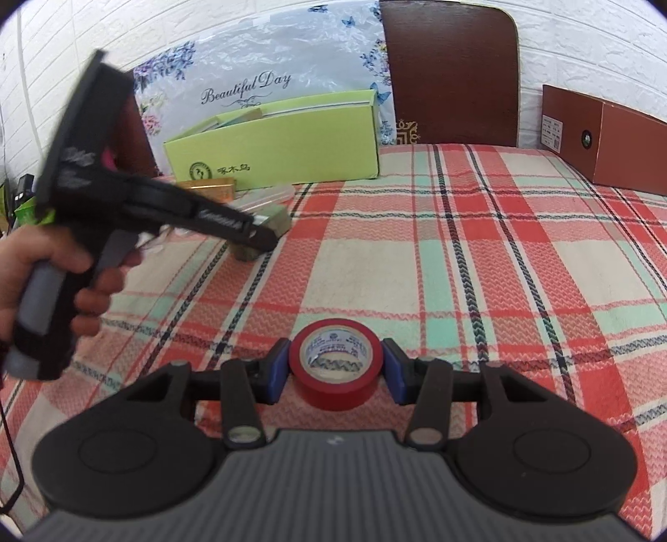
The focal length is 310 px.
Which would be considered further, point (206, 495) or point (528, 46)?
point (528, 46)

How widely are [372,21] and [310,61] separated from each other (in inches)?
4.62

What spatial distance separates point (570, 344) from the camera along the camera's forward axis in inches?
5.67

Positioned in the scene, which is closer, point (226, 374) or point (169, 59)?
point (226, 374)

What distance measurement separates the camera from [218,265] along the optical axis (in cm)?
25.5

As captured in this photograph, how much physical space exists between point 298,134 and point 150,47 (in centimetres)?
44.7

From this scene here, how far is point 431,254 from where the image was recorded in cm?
23.1

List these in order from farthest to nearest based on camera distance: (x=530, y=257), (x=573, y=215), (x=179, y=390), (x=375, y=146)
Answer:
(x=375, y=146), (x=573, y=215), (x=530, y=257), (x=179, y=390)

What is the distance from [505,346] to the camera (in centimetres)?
15.5

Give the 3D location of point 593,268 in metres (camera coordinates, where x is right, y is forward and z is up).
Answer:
(0.211, 0.188, 0.002)

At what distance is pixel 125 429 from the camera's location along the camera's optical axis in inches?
1.83

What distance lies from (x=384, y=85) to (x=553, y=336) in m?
0.417

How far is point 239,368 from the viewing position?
0.089 m

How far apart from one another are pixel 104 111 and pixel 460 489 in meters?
0.208

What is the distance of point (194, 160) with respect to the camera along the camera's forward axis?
0.358 meters

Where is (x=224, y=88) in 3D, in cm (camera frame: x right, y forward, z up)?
(-18.9, 44.2, 31.4)

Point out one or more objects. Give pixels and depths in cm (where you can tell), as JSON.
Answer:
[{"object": "lime-green box", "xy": [284, 146], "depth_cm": 33.5}, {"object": "brown box", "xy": [617, 138]}, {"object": "red tape roll", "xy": [334, 384]}, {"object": "carton", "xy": [273, 219]}]

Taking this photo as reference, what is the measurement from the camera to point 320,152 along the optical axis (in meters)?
0.335
